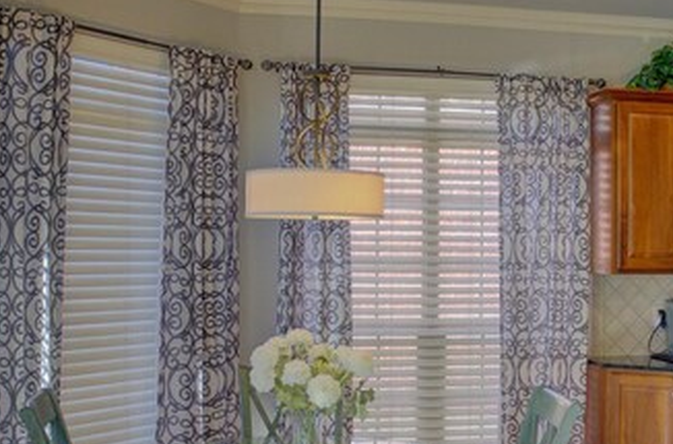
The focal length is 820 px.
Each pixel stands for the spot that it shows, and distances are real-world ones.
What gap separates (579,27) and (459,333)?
1860 mm

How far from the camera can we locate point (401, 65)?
4.42m

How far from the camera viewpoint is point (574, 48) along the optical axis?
181 inches

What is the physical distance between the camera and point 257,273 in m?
4.27

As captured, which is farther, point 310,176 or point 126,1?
point 126,1

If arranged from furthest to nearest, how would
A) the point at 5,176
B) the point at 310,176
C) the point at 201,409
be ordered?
1. the point at 201,409
2. the point at 5,176
3. the point at 310,176

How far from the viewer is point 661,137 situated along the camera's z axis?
430 centimetres

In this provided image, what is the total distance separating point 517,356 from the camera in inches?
169

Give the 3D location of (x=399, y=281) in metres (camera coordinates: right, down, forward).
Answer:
(0.34, 0.32, 4.36)

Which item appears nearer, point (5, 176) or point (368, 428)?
point (5, 176)

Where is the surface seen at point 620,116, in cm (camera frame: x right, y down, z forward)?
(153, -57, 429)

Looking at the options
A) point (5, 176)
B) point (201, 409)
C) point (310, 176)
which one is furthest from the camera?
point (201, 409)

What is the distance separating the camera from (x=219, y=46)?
4234 mm

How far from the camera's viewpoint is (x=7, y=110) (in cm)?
332

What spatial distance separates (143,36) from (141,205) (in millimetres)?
791

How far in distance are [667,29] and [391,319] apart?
7.62 ft

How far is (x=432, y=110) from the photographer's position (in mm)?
4436

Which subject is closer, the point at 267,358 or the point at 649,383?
the point at 267,358

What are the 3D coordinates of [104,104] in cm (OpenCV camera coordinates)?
(-104, -53, 380)

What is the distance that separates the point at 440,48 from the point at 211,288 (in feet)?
5.90

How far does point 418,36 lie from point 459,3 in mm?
280

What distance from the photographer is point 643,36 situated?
4629 mm

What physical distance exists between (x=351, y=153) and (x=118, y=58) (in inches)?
49.0
